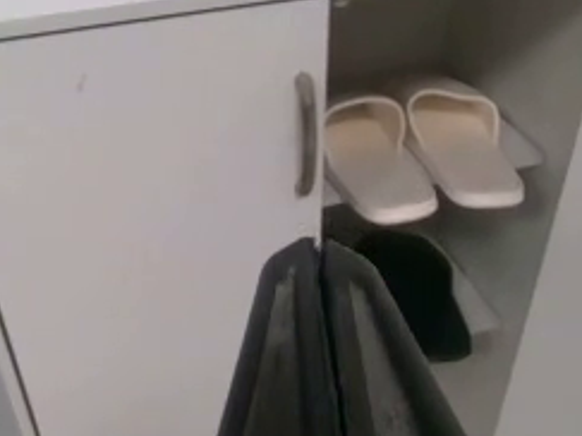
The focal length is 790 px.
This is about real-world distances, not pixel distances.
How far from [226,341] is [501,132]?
0.351 metres

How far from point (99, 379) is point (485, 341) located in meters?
0.471

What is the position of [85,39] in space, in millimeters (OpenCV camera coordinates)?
(-130, -111, 500)

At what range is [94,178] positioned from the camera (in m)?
0.550

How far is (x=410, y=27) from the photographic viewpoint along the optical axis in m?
0.919

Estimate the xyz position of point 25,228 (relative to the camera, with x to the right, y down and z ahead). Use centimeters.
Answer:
(-18.9, 0.8, 55.2)

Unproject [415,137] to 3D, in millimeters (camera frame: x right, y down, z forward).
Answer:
(120, -76, 782)

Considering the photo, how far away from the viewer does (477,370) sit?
3.077 feet

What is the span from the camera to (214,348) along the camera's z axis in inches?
26.61

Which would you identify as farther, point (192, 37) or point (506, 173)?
point (506, 173)

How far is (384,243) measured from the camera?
938 mm

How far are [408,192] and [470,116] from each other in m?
0.165

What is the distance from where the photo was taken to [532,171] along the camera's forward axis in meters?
0.785

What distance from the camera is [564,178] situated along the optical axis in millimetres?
733

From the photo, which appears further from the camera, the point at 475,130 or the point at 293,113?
the point at 475,130

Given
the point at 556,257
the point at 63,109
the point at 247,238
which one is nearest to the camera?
the point at 63,109

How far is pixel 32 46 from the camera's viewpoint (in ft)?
1.611

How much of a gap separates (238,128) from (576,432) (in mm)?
565

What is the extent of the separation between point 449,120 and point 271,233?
0.271 m

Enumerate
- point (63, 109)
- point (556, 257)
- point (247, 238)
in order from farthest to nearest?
point (556, 257), point (247, 238), point (63, 109)

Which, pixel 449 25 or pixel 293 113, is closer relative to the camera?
pixel 293 113

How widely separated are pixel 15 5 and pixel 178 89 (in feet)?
0.374

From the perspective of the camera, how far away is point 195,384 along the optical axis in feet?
2.275
